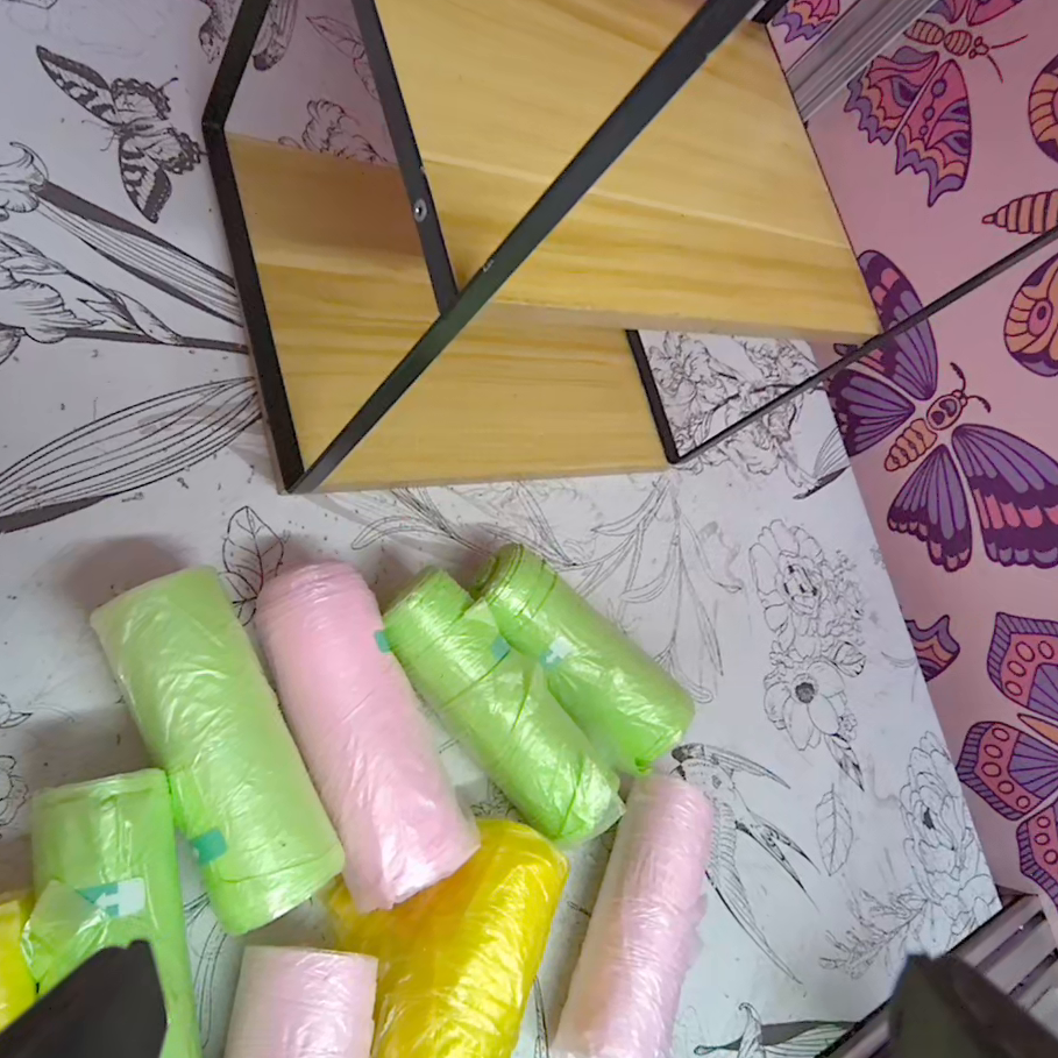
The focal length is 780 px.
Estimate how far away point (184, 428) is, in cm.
37.9
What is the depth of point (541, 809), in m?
0.386
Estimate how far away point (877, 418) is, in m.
0.761
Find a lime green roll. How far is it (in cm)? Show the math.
Location: (611, 686)
Opposite edges: (486, 572), (671, 748)
Size in pixels = √((671 - 486)² + (748 - 572)²) = 255 px
Actual size ≈ 13.9 cm
Depth = focal length · actual size / size in pixels = 780 · 13.9 / 255 = 42.5 cm
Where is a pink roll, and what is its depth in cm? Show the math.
Location: (340, 680)
Opposite edges: (286, 574), (424, 888)
Size in pixels = √((424 - 286)² + (888 - 574)²) = 343 px
Actual size ≈ 13.9 cm
Depth = focal length · actual size / size in pixels = 780 · 13.9 / 343 = 31.6 cm
